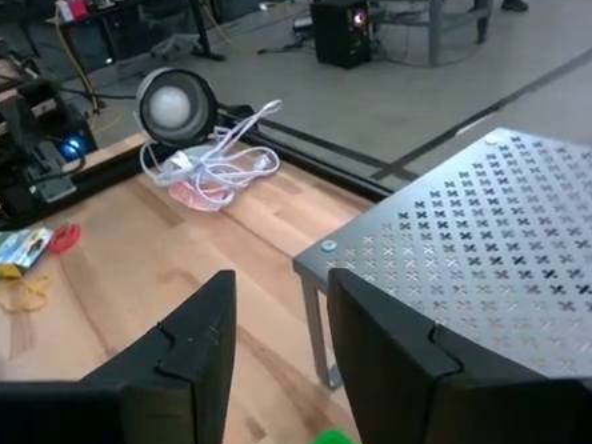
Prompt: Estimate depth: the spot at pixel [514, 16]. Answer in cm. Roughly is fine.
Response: It's about 385 cm away.

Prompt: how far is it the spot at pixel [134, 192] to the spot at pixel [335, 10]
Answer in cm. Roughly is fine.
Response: The distance is about 313 cm.

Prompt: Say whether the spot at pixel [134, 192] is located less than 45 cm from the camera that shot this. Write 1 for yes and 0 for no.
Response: 0

